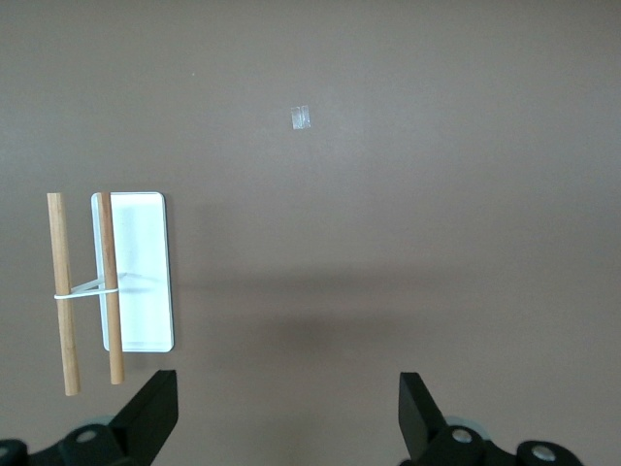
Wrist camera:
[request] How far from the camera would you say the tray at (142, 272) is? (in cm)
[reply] 55.5 cm
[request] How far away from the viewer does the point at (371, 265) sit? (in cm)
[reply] 54.3 cm
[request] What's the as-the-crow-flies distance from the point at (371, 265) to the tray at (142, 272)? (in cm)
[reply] 33.7 cm
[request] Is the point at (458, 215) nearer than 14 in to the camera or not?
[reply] No
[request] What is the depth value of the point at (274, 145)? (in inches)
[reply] 20.9 in
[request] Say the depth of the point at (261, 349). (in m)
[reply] 0.563 m
